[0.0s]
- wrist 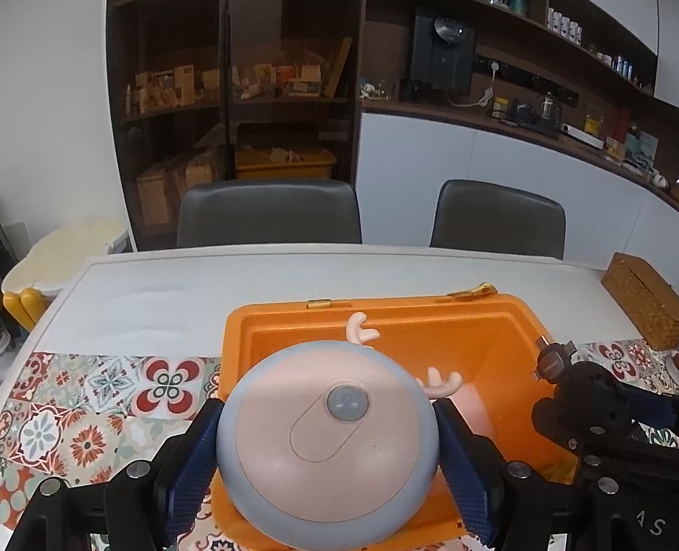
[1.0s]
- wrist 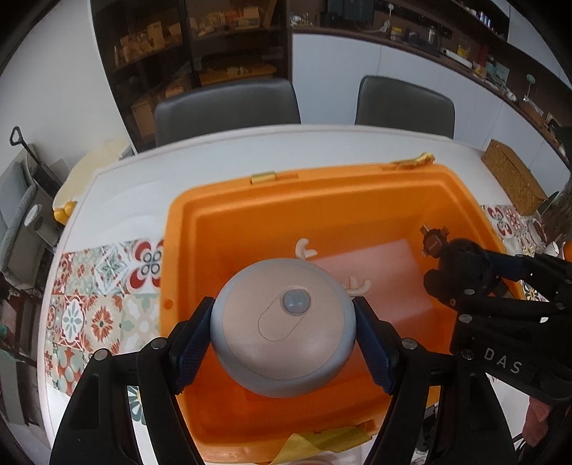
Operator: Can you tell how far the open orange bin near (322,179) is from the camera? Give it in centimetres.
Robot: Maybe 17.4 cm.
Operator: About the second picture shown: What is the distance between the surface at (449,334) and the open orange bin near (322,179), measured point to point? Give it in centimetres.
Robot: They're about 24.0 cm apart.
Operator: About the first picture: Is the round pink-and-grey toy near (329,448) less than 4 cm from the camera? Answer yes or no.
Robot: no
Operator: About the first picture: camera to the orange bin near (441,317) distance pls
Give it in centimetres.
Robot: The orange bin near (441,317) sits about 30.6 cm away.
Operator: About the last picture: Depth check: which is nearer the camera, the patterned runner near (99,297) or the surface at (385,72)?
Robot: The patterned runner near (99,297).
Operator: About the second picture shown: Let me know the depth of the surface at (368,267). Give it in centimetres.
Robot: I'd estimate 27.0 cm.
